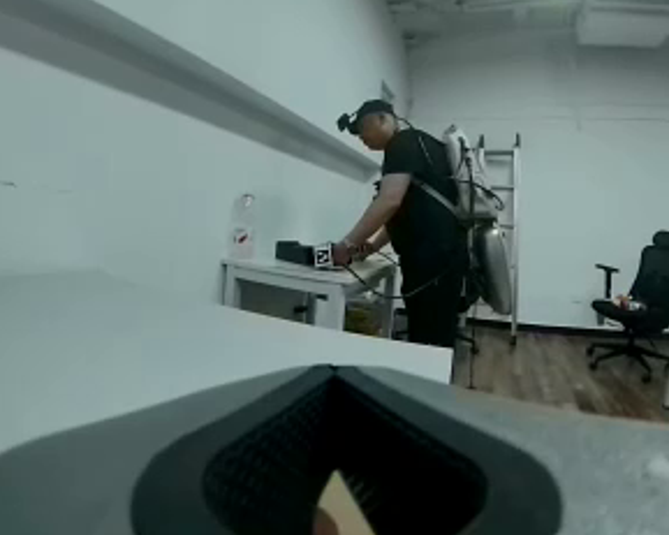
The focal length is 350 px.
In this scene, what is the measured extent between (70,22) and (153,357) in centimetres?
92.8

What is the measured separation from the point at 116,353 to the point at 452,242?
108.8 centimetres

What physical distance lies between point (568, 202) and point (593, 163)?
453 mm

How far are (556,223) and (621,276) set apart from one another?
807 mm

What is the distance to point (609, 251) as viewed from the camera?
2773mm

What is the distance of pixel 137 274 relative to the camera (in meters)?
1.055

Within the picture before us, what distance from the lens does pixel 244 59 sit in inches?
44.94

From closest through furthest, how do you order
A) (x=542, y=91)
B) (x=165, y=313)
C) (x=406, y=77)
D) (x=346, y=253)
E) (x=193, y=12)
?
(x=165, y=313), (x=193, y=12), (x=346, y=253), (x=542, y=91), (x=406, y=77)

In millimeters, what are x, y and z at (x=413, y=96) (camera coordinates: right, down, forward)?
(835, -1757, 3291)

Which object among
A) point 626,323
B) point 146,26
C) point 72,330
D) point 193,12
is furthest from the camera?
point 626,323

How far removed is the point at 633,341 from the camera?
213.3cm

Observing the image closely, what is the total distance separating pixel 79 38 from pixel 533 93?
356.3 cm

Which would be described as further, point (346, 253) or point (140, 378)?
point (346, 253)

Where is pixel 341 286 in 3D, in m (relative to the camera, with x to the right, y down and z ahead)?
(0.024, 0.065, 1.212)

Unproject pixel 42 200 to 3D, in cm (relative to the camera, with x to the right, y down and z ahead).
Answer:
(-75.7, -14.0, 74.1)

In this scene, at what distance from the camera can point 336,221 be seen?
238.6cm

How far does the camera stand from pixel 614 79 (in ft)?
8.231

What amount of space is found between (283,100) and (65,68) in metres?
0.903

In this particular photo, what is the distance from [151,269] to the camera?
1.104 m

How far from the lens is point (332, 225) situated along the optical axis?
7.575ft

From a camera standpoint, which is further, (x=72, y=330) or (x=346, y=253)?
(x=346, y=253)

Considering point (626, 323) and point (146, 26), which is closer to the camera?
point (146, 26)

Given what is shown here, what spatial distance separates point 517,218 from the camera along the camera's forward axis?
2984 mm
